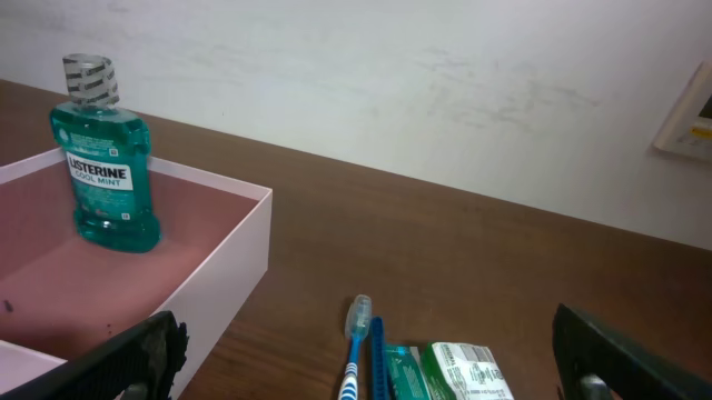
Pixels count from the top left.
**Question:** left or right of the jaws: the teal mouthwash bottle at (100,131)
**Answer:** Left

**Question:** Is the blue toothbrush at (359,310) within a radius of 40 cm around the gripper fingertips?
**Answer:** Yes

**Question:** Compute the depth of the teal mouthwash bottle at (100,131) in camera coordinates.
**Answer:** Approximately 28.4 cm

